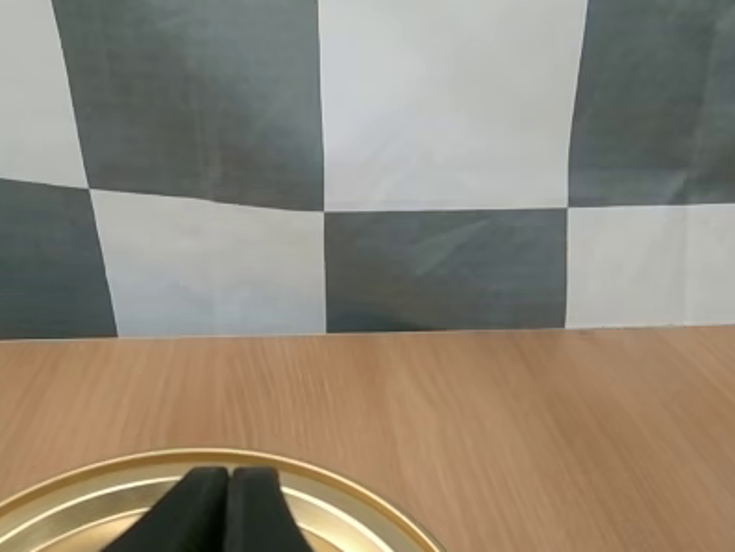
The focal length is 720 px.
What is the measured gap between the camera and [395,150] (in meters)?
0.451

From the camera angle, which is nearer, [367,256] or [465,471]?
[465,471]

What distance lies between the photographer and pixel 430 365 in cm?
43.3

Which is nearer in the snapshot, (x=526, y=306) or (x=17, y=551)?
(x=17, y=551)

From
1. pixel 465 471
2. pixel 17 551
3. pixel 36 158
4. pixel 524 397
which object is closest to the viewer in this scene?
pixel 17 551

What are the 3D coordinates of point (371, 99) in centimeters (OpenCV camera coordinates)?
(0.2, -10.6, 44.2)

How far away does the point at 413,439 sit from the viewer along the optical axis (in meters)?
0.370

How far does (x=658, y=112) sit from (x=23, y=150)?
39.8 centimetres

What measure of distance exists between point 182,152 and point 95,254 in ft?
0.315

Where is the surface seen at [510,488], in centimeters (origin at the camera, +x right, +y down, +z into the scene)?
(6.7, 10.0, 34.0)

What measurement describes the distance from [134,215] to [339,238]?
5.26 inches

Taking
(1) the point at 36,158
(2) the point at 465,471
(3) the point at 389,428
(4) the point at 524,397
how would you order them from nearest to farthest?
(2) the point at 465,471 < (3) the point at 389,428 < (4) the point at 524,397 < (1) the point at 36,158

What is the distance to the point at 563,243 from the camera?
47.7 cm

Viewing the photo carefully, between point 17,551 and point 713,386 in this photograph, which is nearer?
point 17,551

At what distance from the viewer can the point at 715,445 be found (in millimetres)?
376

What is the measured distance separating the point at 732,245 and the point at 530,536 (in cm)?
27.4

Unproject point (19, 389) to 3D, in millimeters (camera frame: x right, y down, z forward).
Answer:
(-199, 65, 395)

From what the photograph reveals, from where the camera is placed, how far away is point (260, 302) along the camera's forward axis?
47.2 cm

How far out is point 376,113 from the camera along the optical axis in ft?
1.458

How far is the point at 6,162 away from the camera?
0.452 m

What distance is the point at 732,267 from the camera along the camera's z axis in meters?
0.491

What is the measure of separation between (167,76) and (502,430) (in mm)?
280

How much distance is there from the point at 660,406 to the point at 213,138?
0.989 ft
